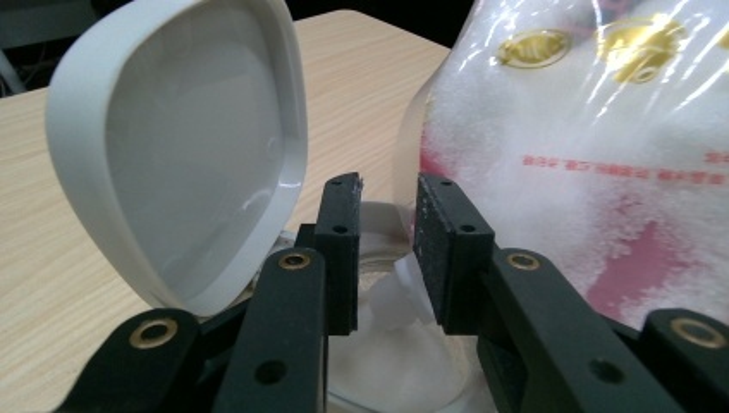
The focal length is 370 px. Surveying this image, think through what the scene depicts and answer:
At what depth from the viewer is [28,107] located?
0.349 metres

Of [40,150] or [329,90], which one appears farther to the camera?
[329,90]

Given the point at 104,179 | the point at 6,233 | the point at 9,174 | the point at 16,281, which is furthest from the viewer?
the point at 9,174

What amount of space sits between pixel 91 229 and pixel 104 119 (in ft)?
0.075

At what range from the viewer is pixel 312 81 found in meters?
0.421

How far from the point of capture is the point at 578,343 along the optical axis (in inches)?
2.16

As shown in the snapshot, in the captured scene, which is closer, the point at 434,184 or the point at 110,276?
the point at 434,184

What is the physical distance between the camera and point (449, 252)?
0.265 feet

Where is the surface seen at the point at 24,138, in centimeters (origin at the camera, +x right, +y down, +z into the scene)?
(-29.1, -5.8, 31.7)

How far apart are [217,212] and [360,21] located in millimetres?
540

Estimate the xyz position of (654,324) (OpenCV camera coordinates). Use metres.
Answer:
(0.049, 0.020, 0.062)

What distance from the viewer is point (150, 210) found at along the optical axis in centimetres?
8.3

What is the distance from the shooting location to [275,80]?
0.395ft

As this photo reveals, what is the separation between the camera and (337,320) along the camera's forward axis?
84 mm

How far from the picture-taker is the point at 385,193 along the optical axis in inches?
11.80

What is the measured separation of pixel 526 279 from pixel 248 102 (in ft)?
0.295

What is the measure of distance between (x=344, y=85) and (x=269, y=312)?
39.2 cm

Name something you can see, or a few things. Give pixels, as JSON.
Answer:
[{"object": "glass jar", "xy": [387, 362]}, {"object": "bag", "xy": [594, 147]}]
